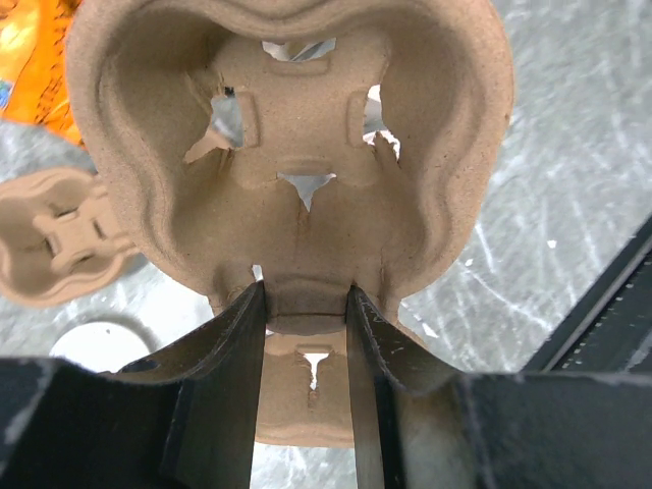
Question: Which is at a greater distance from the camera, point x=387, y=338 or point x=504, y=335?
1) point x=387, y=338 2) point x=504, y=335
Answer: 2

